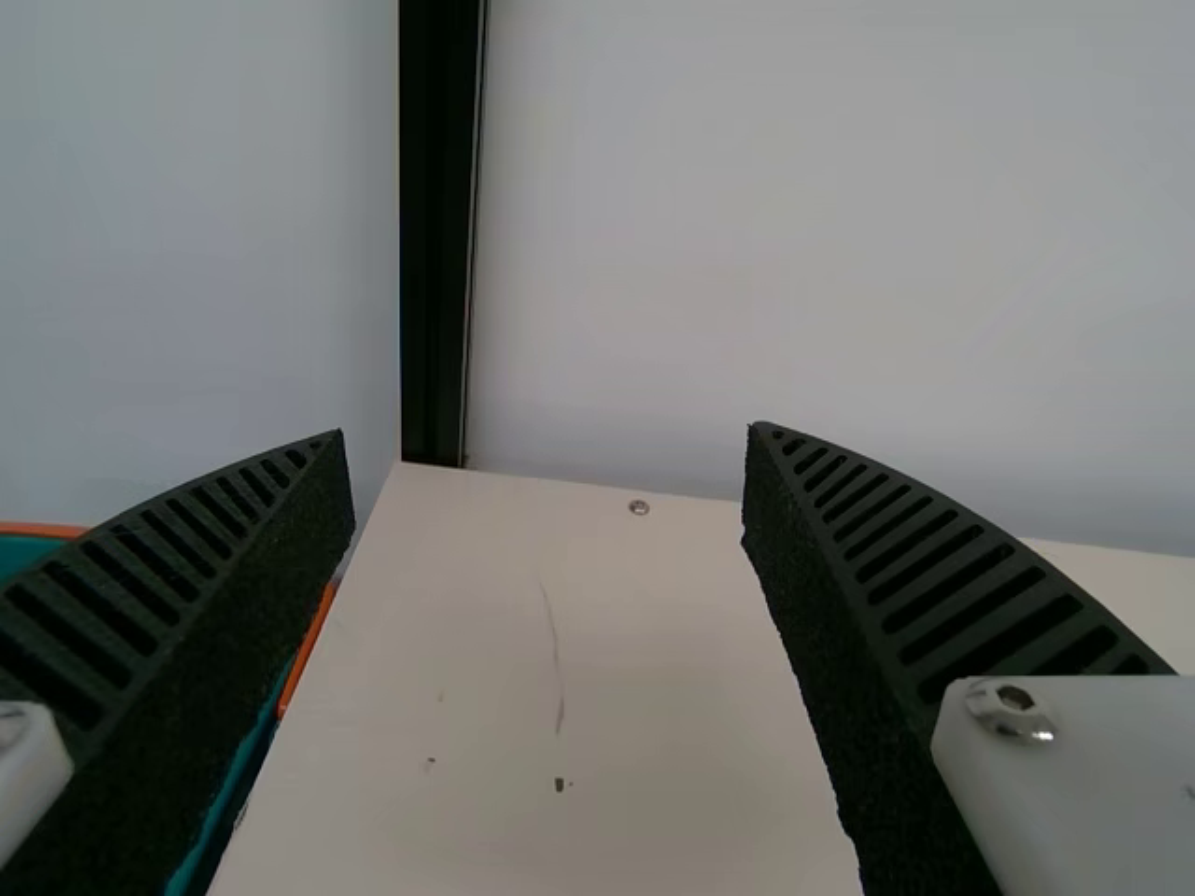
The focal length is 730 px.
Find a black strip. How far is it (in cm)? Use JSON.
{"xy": [441, 32], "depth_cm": 37.0}
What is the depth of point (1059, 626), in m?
0.08
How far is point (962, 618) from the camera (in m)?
0.08
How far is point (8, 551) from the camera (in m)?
0.45
